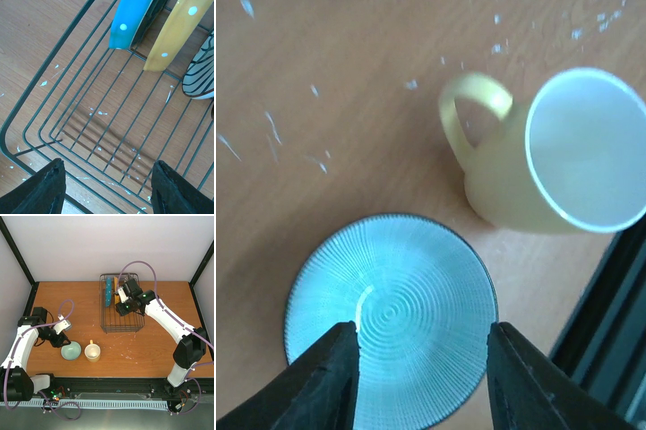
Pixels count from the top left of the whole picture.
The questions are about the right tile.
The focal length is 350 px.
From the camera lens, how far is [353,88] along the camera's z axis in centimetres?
24.5

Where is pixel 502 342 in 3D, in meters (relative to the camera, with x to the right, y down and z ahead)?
(0.016, 0.029, 0.081)

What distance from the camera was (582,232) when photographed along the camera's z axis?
6.67 inches

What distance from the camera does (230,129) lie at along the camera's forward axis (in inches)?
8.62

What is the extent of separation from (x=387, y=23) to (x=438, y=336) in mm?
224

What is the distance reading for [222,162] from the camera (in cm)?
21.5

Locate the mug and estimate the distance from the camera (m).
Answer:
(556, 161), 0.238 m

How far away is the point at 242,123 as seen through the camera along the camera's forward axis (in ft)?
0.725

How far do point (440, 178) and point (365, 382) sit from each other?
142 millimetres

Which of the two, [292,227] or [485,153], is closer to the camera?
[485,153]

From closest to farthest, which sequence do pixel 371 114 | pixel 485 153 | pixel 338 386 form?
pixel 338 386, pixel 485 153, pixel 371 114

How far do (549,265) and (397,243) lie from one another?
13.2 centimetres

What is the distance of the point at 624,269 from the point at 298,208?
263mm

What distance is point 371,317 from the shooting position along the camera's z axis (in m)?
0.220

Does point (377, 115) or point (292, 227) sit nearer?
point (292, 227)

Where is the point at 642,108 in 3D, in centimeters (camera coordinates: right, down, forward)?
(11.0, -5.5, 18.3)

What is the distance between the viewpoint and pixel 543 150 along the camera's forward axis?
9.51 inches

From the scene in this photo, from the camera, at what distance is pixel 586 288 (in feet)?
0.942

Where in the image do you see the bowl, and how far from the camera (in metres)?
(391, 305), 0.224 metres
